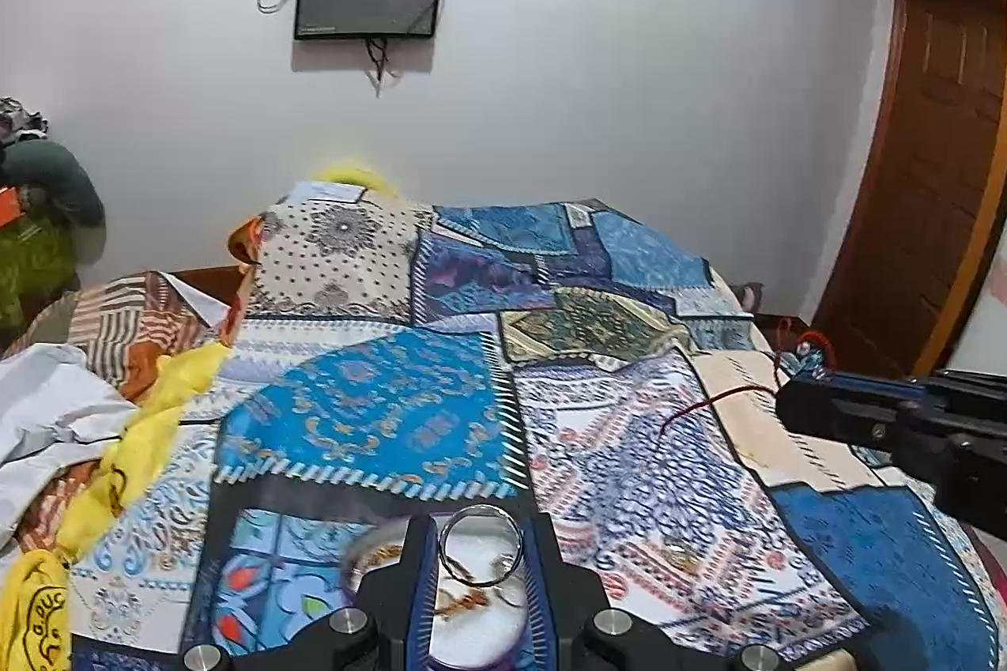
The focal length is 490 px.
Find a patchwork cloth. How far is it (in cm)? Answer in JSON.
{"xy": [412, 413], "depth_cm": 37.4}
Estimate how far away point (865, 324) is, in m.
1.610
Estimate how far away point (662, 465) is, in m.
0.298
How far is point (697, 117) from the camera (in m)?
1.381
